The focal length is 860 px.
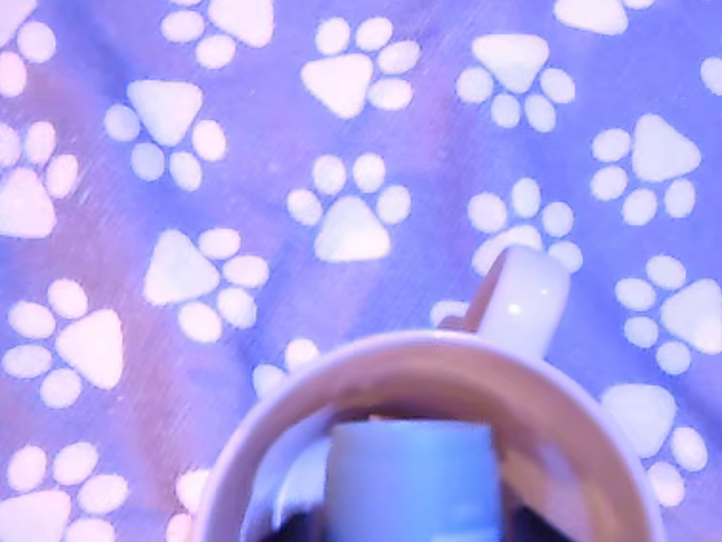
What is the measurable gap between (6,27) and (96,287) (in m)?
0.076

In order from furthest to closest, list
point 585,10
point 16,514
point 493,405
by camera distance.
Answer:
point 585,10
point 16,514
point 493,405

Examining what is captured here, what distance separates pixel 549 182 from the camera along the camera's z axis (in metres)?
0.245

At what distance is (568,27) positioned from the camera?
10.11 inches

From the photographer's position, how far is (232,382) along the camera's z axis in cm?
22.2

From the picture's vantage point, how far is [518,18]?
0.256 meters

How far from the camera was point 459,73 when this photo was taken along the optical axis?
251mm

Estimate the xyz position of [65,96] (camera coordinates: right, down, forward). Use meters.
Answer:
(-0.079, -0.046, 0.238)

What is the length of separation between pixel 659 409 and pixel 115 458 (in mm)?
144

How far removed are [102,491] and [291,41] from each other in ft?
0.438

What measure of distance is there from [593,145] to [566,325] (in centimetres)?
5.3

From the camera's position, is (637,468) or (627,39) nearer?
(637,468)

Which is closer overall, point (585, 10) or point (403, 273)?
point (403, 273)

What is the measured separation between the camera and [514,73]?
25.2 centimetres

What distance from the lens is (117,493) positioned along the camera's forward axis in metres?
0.216

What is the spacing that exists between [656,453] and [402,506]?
13.7cm

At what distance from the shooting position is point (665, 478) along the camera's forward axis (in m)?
0.223

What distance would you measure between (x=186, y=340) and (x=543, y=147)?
113mm

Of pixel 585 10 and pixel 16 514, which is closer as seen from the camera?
pixel 16 514

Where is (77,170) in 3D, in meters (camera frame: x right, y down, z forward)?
(-0.075, -0.026, 0.233)

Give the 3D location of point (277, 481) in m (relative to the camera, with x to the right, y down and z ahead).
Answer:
(-0.017, 0.042, 0.168)

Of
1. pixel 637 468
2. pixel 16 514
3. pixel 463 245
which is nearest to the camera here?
pixel 637 468

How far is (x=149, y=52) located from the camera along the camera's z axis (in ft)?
0.810
